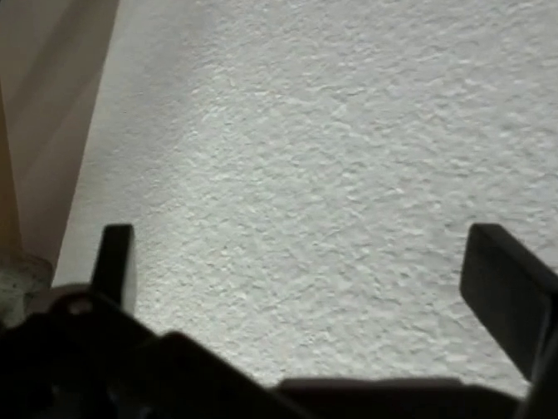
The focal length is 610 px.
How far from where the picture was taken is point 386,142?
0.282 meters

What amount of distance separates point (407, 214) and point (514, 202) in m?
0.042

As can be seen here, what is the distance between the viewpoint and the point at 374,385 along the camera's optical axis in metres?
0.103

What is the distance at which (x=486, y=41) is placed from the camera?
267 millimetres

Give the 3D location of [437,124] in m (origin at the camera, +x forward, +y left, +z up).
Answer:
(0.267, -0.065, 0.036)

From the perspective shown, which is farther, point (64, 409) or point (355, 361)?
point (355, 361)

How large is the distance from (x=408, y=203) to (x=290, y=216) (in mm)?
65

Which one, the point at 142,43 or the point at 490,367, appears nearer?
the point at 490,367

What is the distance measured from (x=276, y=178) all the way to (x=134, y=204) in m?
0.136

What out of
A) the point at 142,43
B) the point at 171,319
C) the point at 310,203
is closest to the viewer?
the point at 310,203

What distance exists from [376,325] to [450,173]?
0.219 ft

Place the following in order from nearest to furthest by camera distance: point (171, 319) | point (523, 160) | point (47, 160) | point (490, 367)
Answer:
1. point (490, 367)
2. point (523, 160)
3. point (171, 319)
4. point (47, 160)

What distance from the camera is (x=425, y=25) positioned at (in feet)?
0.965

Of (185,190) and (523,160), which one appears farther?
(185,190)

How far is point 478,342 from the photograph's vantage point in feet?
0.719

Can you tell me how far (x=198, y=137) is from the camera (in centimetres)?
39.2

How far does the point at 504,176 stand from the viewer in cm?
23.7

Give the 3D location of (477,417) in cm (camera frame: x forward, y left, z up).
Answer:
(9.7, -2.9, -3.1)

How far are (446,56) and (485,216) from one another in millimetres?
82

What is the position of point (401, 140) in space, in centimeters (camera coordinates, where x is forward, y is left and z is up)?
(27.6, -5.2, 3.0)

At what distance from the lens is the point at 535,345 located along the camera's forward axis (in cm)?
14.0

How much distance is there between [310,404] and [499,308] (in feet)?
0.248

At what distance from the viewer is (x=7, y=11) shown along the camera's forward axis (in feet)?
3.203
